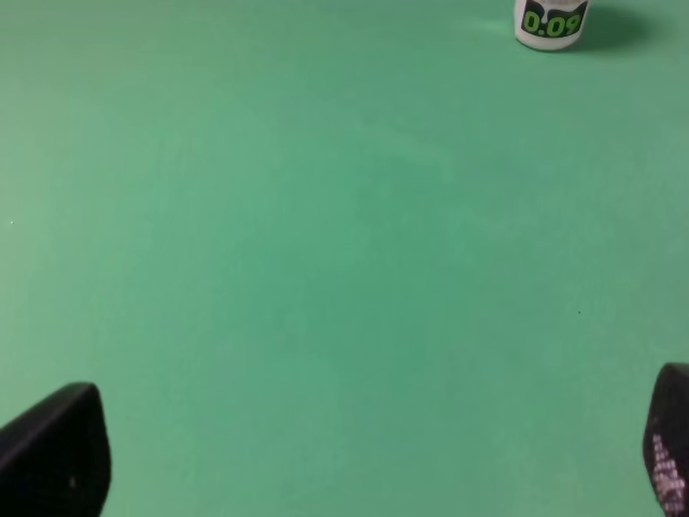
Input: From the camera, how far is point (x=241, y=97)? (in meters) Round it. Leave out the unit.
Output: 0.48
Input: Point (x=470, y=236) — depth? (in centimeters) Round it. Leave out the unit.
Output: 39
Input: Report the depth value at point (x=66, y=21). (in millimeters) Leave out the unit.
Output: 555
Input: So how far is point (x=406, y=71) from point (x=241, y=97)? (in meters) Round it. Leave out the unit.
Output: 0.12
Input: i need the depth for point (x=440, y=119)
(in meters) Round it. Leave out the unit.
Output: 0.45
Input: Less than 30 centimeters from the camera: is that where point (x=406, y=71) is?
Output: Nope.
